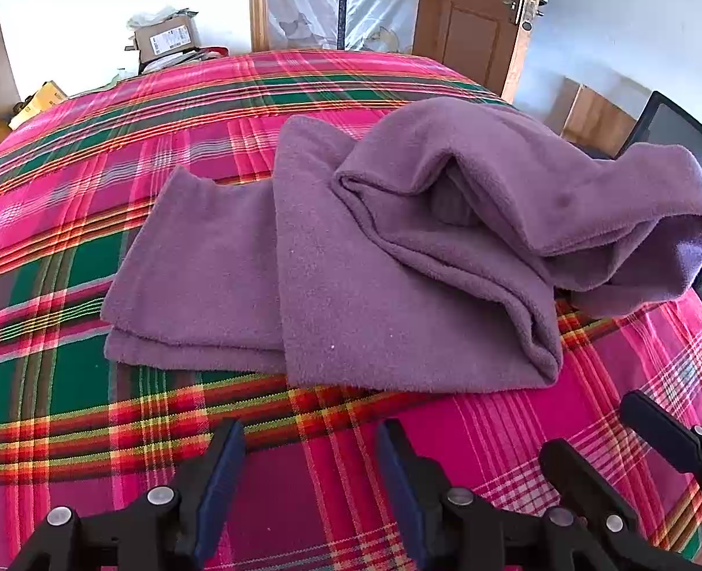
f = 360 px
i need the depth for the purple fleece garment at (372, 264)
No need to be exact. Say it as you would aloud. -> fifteen centimetres
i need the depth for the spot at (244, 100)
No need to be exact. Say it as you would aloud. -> thirty-two centimetres
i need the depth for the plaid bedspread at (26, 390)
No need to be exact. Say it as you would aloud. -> eleven centimetres
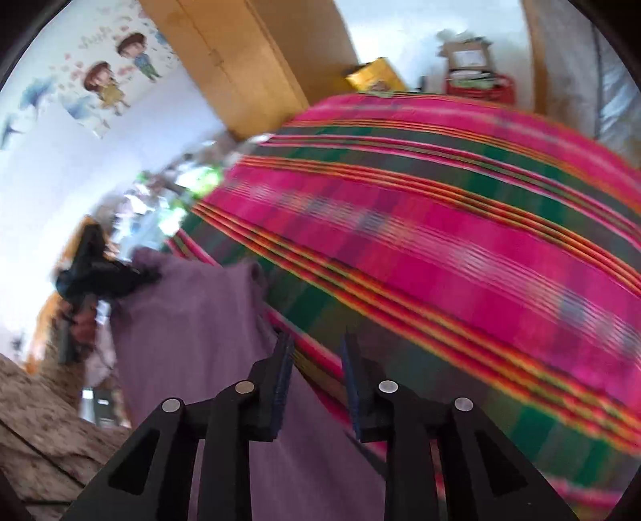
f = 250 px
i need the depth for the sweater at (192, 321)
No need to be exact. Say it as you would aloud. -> twenty-three centimetres
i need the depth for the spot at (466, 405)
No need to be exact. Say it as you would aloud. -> six centimetres
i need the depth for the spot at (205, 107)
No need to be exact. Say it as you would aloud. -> one hundred twenty-five centimetres
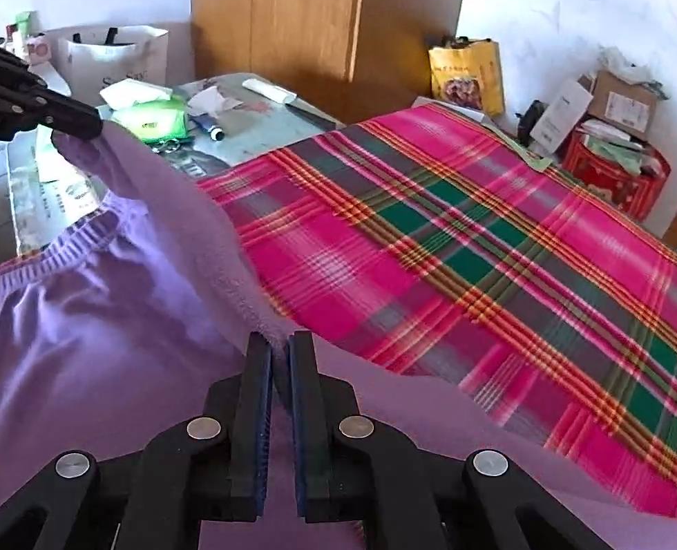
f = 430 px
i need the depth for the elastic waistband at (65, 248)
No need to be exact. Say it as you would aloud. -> twenty-nine centimetres
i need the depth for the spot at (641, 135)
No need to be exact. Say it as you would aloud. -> ninety-one centimetres
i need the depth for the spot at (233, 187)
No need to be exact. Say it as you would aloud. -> forty centimetres
